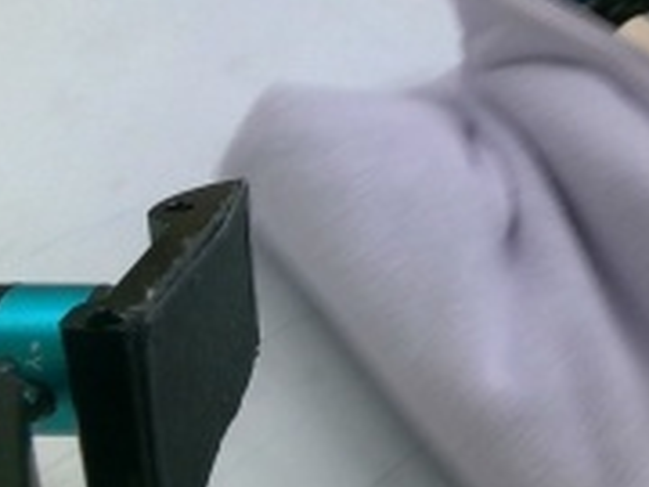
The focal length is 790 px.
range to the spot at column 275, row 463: 18.6 cm
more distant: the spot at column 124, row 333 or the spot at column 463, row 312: The spot at column 463, row 312
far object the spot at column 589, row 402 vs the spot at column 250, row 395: The spot at column 250, row 395
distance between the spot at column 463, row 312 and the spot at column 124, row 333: 11.5 cm
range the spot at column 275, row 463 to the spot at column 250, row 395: 2.0 cm
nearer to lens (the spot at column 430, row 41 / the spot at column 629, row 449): The spot at column 629, row 449
